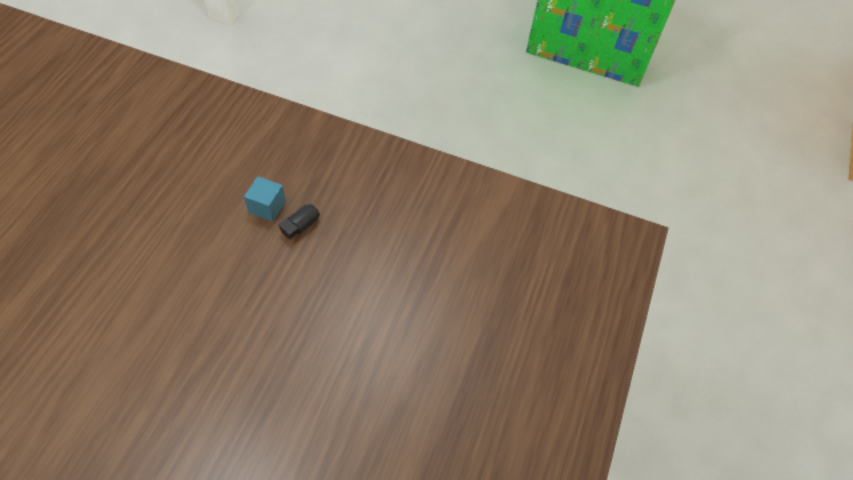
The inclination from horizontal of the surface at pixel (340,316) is 0°.
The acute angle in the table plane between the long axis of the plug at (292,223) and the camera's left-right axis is 47°.
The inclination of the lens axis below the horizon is 57°.
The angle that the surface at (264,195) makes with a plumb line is 89°.
